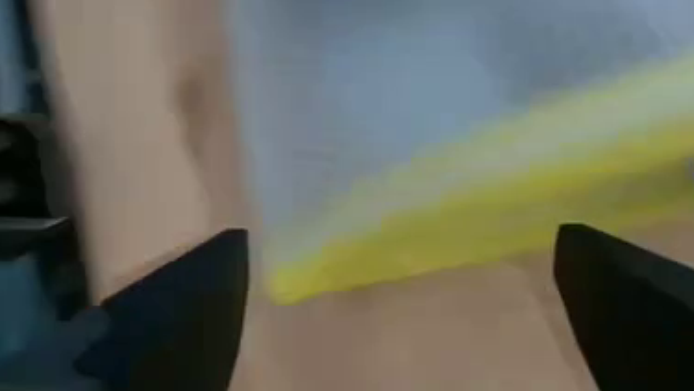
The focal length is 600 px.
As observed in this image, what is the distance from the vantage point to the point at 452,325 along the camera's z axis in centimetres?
15.9

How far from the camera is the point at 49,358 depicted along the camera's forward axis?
62 millimetres

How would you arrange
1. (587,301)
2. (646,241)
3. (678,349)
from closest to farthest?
(678,349) < (587,301) < (646,241)

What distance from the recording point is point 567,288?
10.3 cm

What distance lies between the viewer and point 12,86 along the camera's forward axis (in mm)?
242

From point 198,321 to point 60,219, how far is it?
155 mm

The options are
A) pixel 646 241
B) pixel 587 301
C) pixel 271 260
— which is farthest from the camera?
pixel 271 260

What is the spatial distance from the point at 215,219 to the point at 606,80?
0.123 meters

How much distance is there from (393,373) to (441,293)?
0.083 feet

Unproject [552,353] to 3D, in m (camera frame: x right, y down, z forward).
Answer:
(0.050, 0.038, 0.148)

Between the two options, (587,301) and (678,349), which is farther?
(587,301)

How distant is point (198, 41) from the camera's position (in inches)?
8.14

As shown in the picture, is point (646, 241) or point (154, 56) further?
point (154, 56)

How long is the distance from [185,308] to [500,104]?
110 millimetres

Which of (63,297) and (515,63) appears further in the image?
(63,297)

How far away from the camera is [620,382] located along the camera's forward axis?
0.087 m

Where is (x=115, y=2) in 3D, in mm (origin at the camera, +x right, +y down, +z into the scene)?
(-90, -75, 227)

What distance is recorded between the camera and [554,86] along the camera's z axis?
154 mm

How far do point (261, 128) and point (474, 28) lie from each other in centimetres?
7.3

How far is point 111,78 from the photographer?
0.223 m

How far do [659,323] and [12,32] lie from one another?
265 millimetres

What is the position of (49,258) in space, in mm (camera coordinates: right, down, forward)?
(-108, 23, 218)

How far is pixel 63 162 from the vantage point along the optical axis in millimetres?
223
